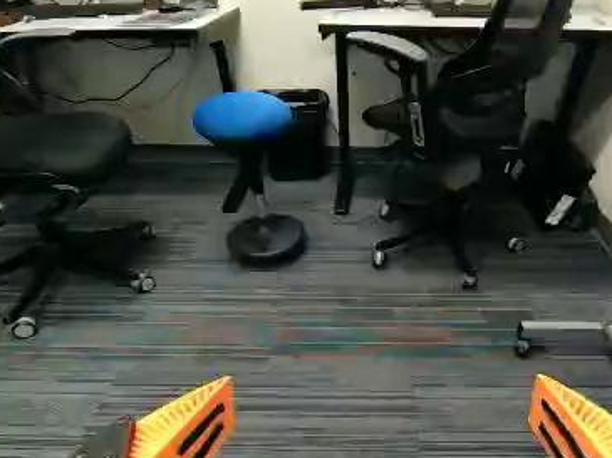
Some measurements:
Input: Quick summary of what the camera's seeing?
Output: An office area with desks along the wall, black rolling chairs, a round stool and striped carpet, with orange gripper fingers at the bottom edge.
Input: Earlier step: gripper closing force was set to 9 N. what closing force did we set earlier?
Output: 9 N
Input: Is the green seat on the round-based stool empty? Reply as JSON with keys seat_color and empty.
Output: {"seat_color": "blue, not green", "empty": true}
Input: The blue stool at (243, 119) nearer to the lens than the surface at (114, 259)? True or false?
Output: True
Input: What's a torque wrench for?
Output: It tightens a fastener to a specific torque so it's neither too loose nor overtightened.
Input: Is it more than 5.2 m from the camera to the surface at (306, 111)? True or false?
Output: False
